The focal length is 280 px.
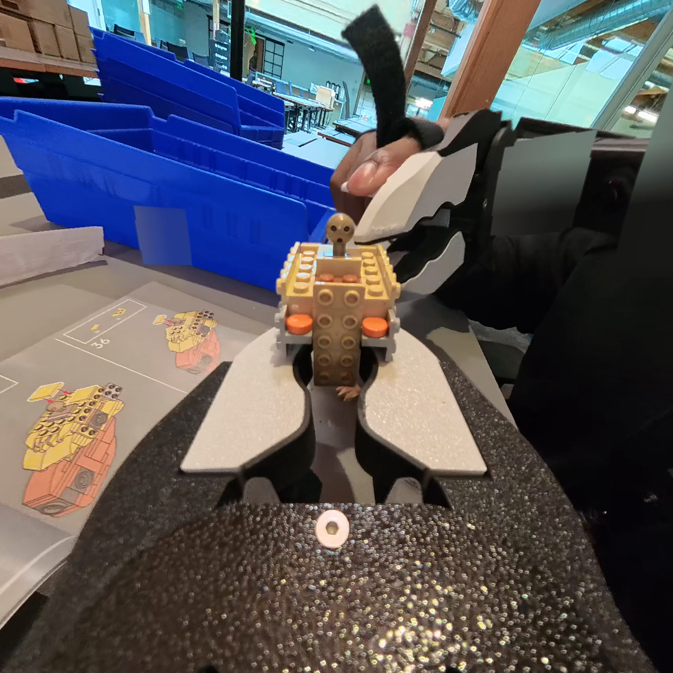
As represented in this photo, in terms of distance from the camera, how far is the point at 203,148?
405 mm

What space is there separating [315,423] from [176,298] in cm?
17.3

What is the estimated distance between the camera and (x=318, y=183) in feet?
1.355

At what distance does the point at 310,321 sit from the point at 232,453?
4.2cm

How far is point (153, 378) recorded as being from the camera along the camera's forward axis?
0.191 meters

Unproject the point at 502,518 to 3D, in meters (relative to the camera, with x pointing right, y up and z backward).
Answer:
(0.032, -0.035, -0.054)

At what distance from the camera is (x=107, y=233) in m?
0.296

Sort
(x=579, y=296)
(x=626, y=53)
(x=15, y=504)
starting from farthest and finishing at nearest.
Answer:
(x=626, y=53)
(x=579, y=296)
(x=15, y=504)

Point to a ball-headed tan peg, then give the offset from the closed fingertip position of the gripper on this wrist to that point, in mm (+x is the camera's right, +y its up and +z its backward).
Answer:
(340, 228), offset (2, 27, 46)

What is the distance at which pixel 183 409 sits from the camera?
76mm

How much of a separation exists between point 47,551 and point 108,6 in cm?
753.3

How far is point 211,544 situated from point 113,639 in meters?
0.014

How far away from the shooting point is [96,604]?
0.041 m

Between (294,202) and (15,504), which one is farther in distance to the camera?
(294,202)

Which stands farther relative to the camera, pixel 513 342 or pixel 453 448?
pixel 513 342

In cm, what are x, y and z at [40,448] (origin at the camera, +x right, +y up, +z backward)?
(-15.0, -5.7, -14.3)

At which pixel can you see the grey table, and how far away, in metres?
[219,302], 0.276 metres

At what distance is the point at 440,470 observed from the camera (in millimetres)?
62

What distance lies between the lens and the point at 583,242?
302 mm
